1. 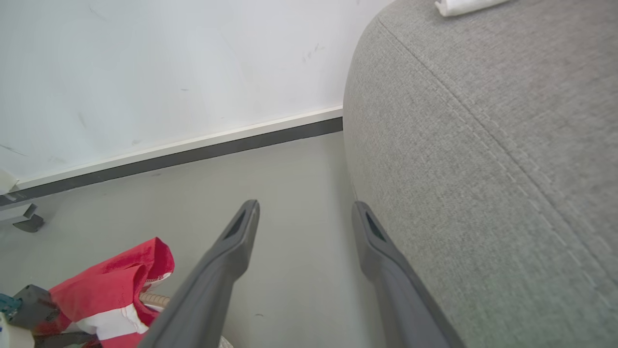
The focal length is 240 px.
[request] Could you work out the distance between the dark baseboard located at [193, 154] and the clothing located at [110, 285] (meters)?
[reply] 0.445 metres.
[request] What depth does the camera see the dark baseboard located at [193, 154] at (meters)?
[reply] 0.650 metres.
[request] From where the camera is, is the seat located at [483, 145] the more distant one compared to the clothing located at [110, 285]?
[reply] No.
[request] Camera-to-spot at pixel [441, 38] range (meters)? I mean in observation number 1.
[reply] 0.152 metres.
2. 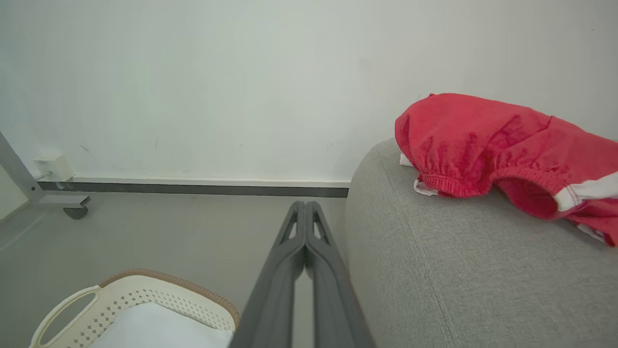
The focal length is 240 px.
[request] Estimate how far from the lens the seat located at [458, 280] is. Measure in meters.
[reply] 0.211 metres.
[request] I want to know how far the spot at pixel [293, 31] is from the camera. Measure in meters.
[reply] 0.552 metres.
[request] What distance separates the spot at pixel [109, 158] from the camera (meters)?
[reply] 0.789 metres.
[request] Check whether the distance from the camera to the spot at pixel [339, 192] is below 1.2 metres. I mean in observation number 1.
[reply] Yes.
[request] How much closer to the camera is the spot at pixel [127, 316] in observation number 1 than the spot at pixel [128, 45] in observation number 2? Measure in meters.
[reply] 0.328 metres.
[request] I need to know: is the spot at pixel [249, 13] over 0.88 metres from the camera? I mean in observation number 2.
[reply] No.
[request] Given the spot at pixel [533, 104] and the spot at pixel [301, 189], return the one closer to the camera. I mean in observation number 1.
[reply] The spot at pixel [533, 104].
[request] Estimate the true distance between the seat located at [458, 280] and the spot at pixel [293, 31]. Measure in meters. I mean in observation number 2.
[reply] 0.600 metres.
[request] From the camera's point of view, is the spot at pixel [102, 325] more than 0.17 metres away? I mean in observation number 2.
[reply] Yes.
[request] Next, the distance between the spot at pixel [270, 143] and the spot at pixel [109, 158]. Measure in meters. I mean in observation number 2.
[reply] 0.576 metres.
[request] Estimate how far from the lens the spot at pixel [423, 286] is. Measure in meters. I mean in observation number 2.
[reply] 0.226 metres.
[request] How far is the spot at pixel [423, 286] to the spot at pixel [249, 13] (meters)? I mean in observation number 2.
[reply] 0.644 metres.
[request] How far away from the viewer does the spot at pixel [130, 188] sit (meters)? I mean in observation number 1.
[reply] 0.633 metres.
